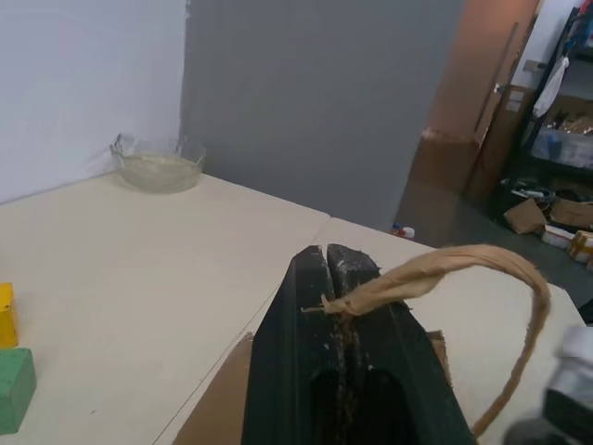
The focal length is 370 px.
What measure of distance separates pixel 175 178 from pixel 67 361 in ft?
1.37

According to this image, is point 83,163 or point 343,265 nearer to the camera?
point 343,265

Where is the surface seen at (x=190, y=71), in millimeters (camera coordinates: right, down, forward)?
(-230, -326, 794)

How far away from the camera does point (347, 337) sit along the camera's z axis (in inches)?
2.42

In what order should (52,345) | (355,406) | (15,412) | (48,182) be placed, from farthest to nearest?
(48,182)
(52,345)
(15,412)
(355,406)

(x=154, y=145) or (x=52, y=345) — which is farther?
(x=154, y=145)

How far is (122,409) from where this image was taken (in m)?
0.28

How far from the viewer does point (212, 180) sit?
0.77m

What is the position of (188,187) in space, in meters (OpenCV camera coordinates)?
(-0.211, -0.068, 0.715)

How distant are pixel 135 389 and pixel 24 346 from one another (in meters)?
0.11

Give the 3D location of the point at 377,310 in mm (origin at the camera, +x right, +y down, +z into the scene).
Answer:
(14, 16, 66)

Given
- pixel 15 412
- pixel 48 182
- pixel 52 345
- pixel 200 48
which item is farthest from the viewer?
pixel 200 48

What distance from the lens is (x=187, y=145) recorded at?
855 millimetres

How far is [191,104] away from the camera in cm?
82.2

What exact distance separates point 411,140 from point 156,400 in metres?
0.63

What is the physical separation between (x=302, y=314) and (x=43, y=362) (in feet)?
1.12

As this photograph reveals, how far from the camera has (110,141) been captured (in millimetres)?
686

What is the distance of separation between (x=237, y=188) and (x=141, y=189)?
182 mm

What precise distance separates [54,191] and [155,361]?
0.43 meters

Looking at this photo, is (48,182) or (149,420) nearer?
(149,420)

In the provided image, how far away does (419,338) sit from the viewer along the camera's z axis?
62mm

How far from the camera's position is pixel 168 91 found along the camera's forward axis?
2.575 ft

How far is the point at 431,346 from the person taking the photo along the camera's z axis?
61 millimetres
